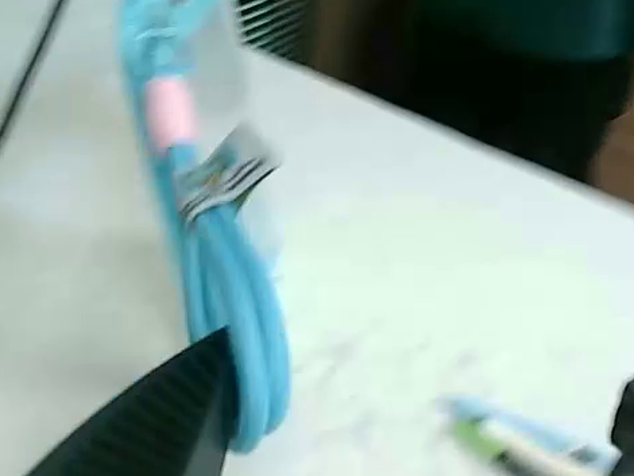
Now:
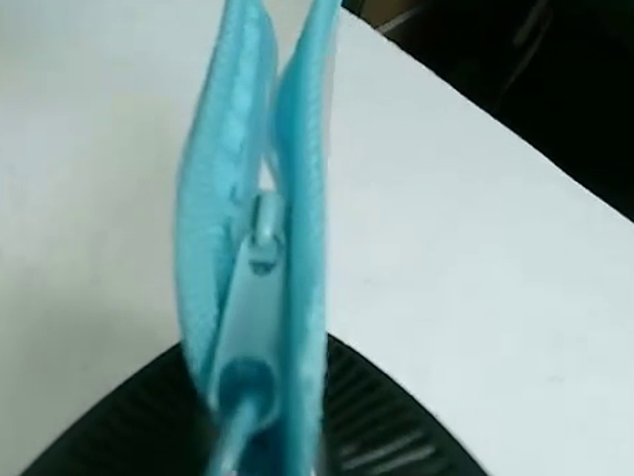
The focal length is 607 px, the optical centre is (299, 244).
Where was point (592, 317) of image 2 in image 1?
[499, 204]
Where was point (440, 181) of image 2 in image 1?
[369, 136]
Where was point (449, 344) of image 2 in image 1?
[394, 235]
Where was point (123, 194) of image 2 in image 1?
[137, 177]
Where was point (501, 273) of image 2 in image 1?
[425, 186]
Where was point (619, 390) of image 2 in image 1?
[526, 245]
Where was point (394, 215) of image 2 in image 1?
[339, 162]
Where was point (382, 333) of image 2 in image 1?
[343, 235]
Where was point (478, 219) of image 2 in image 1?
[402, 156]
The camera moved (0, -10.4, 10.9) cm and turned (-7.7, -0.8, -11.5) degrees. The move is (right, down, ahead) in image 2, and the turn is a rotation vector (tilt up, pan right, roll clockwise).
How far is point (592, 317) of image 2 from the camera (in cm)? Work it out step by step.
Same point in image 1: (499, 204)
Lens distortion: small
Without the rotation = (499, 204) rotated by (7.7, 0.8, 11.5) degrees = (523, 164)
Shift in y = 164 - 317 = -153 px
Pixels from centre = 164 - 244 = -80 px
Depth = (focal length * move down - pixels from centre * move ahead) / shift = (607 * (-10.4) - (-80) * 10.9) / (-153) = (-6312.8 - (-872)) / (-153) = -5440.8 / (-153) = 35.6 cm
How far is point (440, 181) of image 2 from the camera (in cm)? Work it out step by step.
Same point in image 1: (369, 136)
Lens distortion: small
Without the rotation = (369, 136) rotated by (7.7, 0.8, 11.5) degrees = (409, 67)
Shift in y = 67 - 181 = -114 px
Pixels from centre = 67 - 244 = -177 px
Depth = (focal length * move down - pixels from centre * move ahead) / shift = (607 * (-10.4) - (-177) * 10.9) / (-114) = (-6312.8 - (-1929.3)) / (-114) = -4383.5 / (-114) = 38.5 cm
